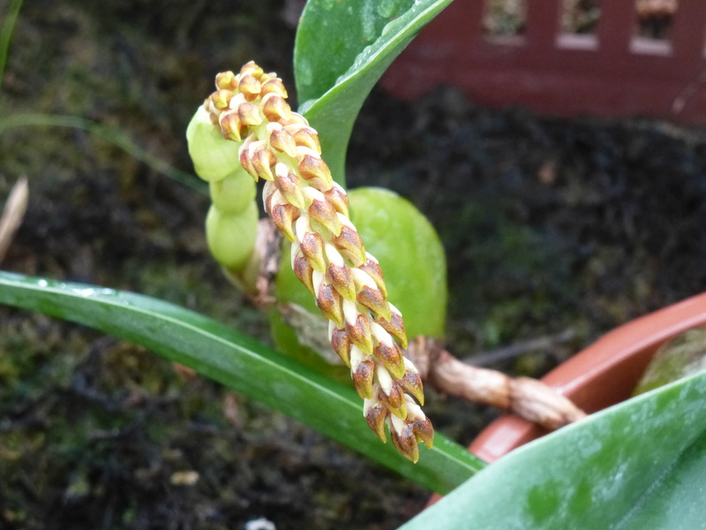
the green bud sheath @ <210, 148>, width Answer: 1 cm
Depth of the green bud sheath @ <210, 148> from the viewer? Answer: 20 cm
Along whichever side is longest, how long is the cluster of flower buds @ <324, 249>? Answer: 7 cm
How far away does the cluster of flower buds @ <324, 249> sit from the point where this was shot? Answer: 17 cm
